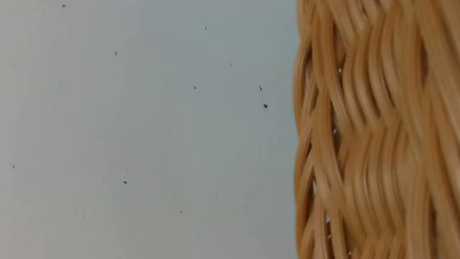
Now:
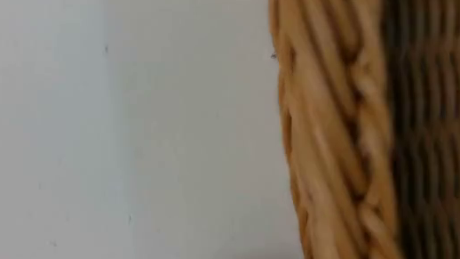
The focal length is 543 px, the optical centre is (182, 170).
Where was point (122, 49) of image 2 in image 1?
[17, 175]
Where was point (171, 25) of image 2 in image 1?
[52, 163]
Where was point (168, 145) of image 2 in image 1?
[40, 240]
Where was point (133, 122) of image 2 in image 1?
[18, 223]
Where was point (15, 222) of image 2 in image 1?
out of view
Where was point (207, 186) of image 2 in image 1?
out of view
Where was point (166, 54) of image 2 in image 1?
[46, 181]
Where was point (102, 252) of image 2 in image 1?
out of view
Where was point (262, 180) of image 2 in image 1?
out of view
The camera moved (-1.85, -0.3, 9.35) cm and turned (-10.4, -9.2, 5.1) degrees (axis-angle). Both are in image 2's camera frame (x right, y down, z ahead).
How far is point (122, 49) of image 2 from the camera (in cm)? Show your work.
Match in image 1: (17, 175)
Lens distortion: small
Without the rotation = (17, 175) rotated by (10.4, 9.2, -5.1) degrees = (104, 88)
Parallax in y = 88 - 49 = 39 px
Pixels from centre = 88 - 170 = -82 px
Depth = (focal length * move down - pixels from centre * move ahead) / parallax = (543 * (-0.3) - (-82) * 9.35) / 39 = (-162.9 - (-766.7)) / 39 = 603.8 / 39 = 15.5 cm
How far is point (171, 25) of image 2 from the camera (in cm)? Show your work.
Match in image 1: (52, 163)
Lens distortion: small
Without the rotation = (52, 163) rotated by (10.4, 9.2, -5.1) degrees = (136, 72)
Parallax in y = 72 - 25 = 47 px
Pixels from centre = 72 - 170 = -98 px
Depth = (focal length * move down - pixels from centre * move ahead) / parallax = (543 * (-0.3) - (-98) * 9.35) / 47 = (-162.9 - (-916.3)) / 47 = 753.4 / 47 = 16.0 cm
